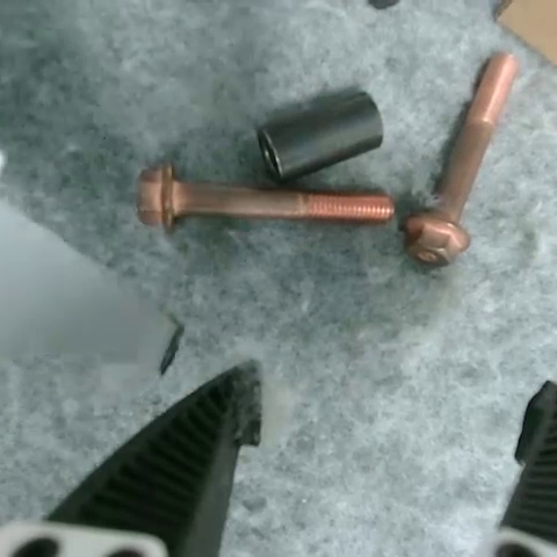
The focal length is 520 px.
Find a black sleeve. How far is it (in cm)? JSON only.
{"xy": [323, 134], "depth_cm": 15.1}
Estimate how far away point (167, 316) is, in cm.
15.2
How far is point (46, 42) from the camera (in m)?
0.157
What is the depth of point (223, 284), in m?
0.155
